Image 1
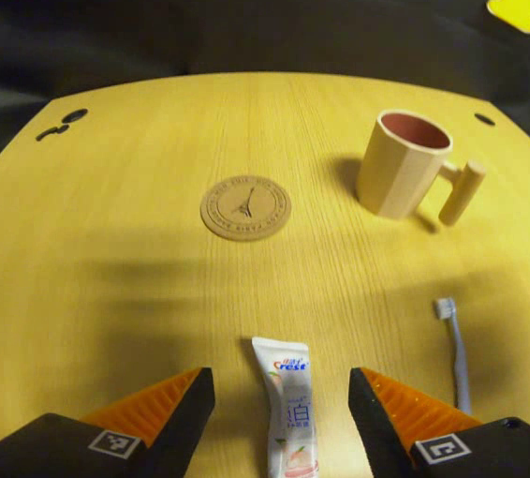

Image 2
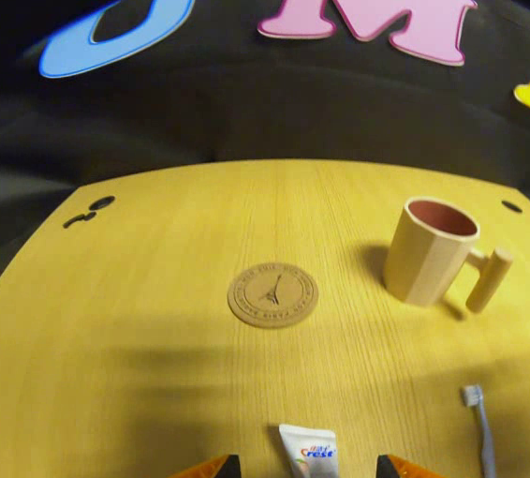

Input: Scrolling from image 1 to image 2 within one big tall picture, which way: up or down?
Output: Up.
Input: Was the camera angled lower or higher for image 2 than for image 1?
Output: Higher.
